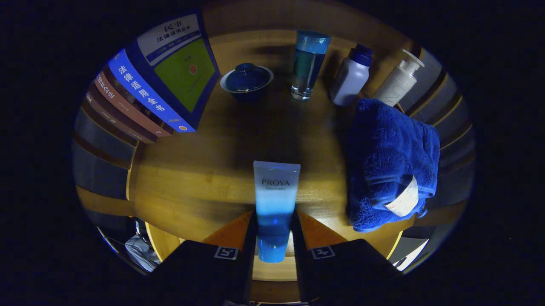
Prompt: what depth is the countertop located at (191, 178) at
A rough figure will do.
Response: Maybe 6in.

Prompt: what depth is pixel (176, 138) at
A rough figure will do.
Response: Maybe 7in.

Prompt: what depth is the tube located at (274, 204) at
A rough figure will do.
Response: Maybe 5in.

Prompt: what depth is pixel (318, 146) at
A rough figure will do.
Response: Maybe 7in.

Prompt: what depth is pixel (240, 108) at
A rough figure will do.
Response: Maybe 7in.

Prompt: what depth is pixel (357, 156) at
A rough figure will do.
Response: Maybe 5in.

